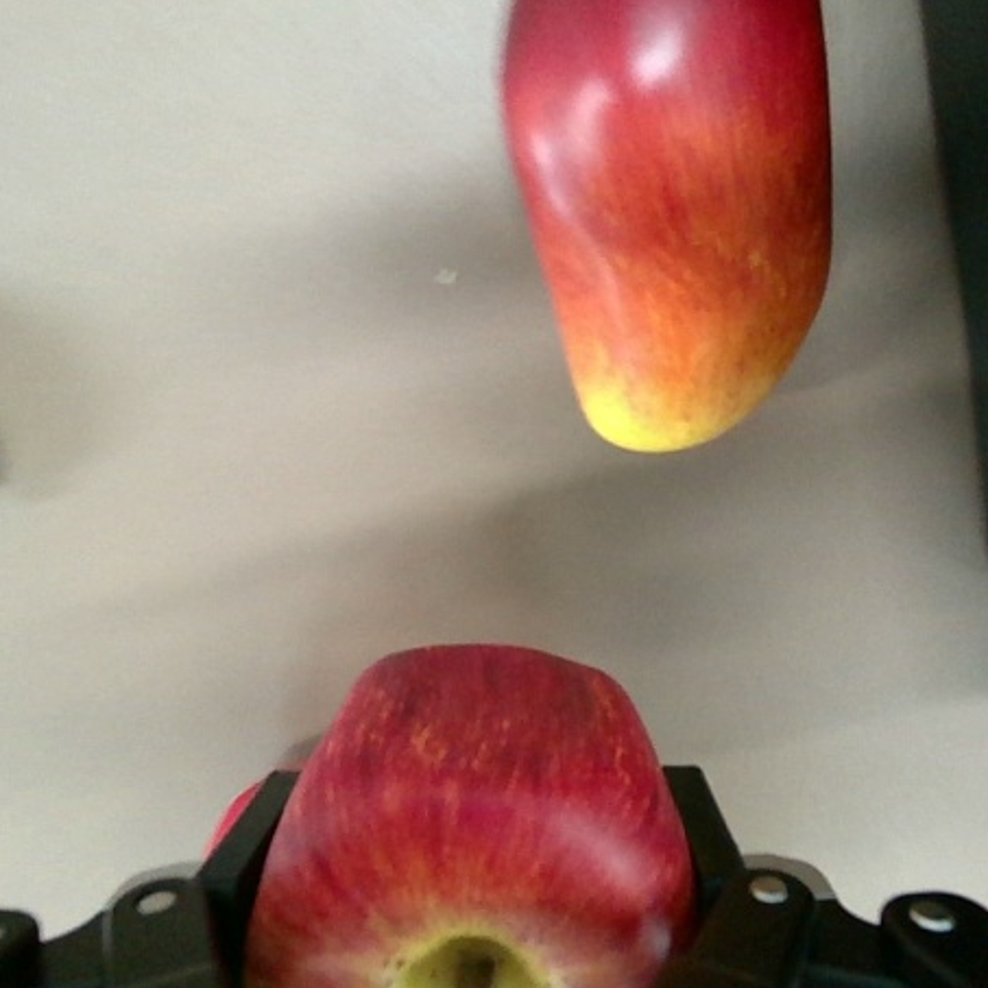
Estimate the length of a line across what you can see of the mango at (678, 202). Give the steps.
True size ≈ 5.9 cm
Opposite edges: (524, 202), (829, 202)
Size in pixels = 829 - 524 = 305 px
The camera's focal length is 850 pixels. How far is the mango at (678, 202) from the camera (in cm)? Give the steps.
Depth = focal length · true size / size in pixels = 850 · 5.9 / 305 = 16.4 cm
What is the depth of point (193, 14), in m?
0.191
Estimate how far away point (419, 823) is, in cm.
11.4
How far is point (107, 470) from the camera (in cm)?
24.5
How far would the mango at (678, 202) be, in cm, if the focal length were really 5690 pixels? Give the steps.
Depth = focal length · true size / size in pixels = 5690 · 5.9 / 305 = 110.1 cm
